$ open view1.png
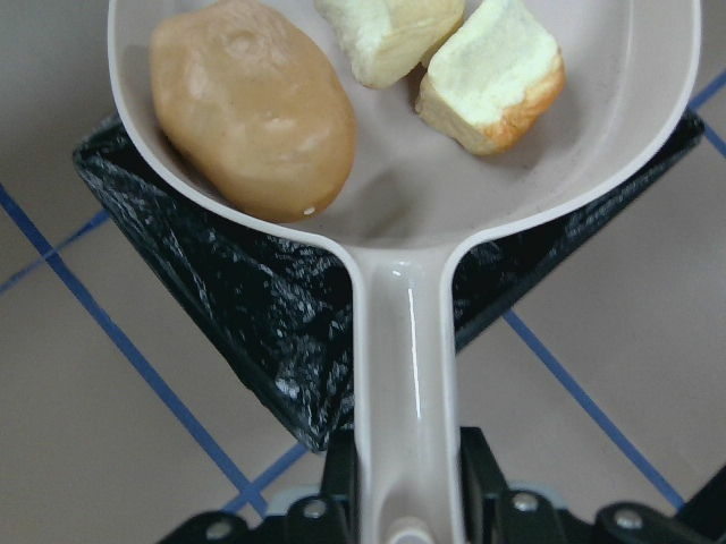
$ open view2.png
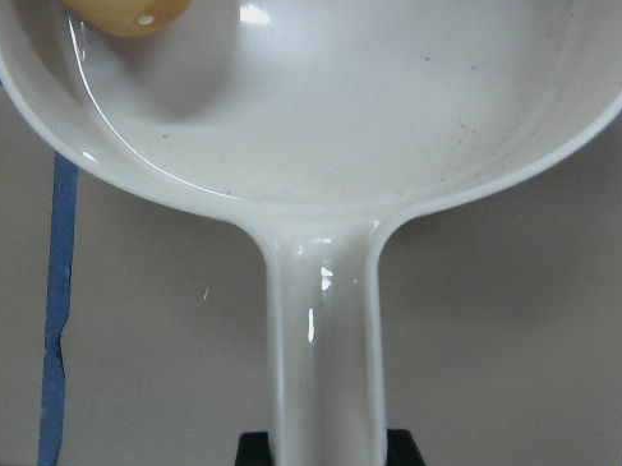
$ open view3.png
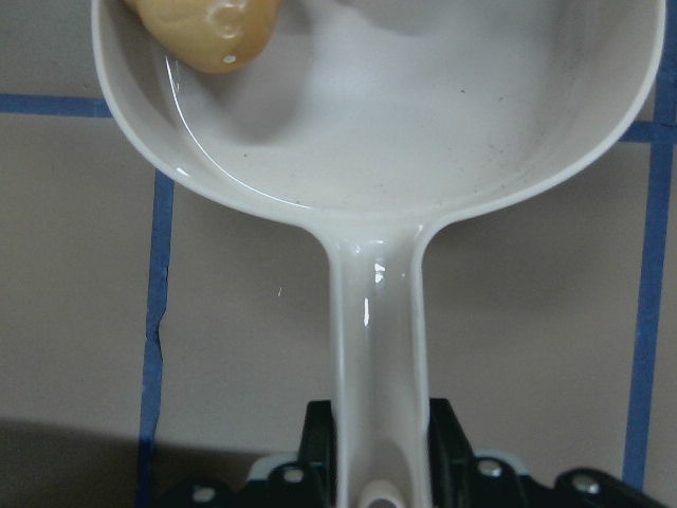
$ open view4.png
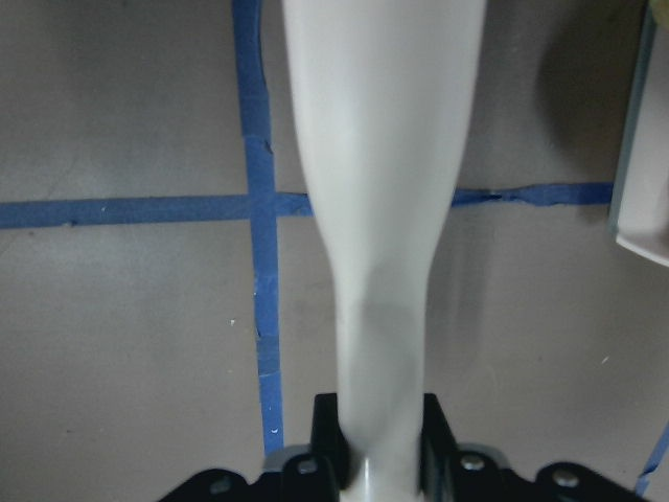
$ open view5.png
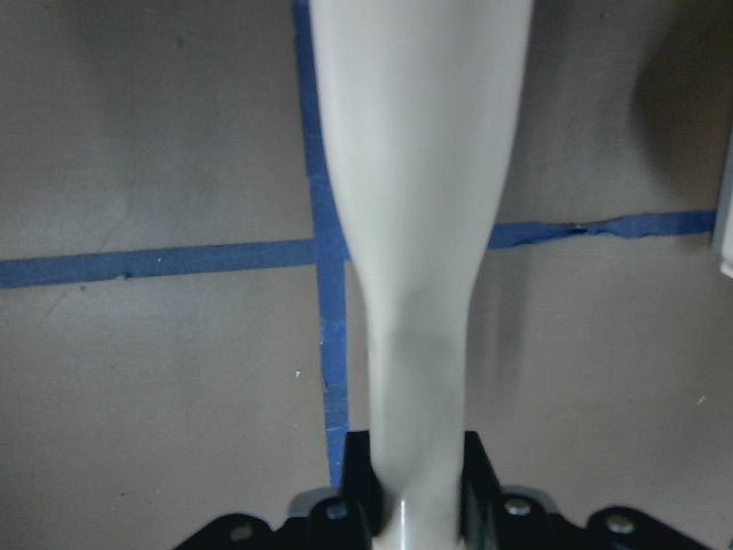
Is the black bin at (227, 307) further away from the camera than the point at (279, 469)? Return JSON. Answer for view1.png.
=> {"estimate": false}
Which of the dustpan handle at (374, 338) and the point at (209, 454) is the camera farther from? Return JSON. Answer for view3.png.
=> {"estimate": "point at (209, 454)"}
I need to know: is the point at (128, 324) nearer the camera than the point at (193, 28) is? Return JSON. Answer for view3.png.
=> {"estimate": false}
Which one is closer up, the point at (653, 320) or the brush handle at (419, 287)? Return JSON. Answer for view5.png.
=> {"estimate": "brush handle at (419, 287)"}
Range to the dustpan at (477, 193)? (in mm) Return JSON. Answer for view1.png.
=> {"estimate_mm": 224}
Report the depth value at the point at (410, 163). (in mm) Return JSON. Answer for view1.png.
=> {"estimate_mm": 233}
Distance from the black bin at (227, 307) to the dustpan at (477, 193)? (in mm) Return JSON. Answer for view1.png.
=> {"estimate_mm": 141}
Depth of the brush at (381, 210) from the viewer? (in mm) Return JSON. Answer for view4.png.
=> {"estimate_mm": 123}
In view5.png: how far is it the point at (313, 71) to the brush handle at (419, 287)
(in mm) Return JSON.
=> {"estimate_mm": 75}
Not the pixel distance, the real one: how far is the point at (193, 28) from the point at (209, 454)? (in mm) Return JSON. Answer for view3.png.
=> {"estimate_mm": 199}
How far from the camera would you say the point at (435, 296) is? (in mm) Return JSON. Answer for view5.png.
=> {"estimate_mm": 129}
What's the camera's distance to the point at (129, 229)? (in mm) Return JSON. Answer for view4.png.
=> {"estimate_mm": 181}
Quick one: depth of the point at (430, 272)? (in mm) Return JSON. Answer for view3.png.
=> {"estimate_mm": 240}
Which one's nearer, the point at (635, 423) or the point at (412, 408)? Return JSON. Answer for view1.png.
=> {"estimate": "point at (412, 408)"}
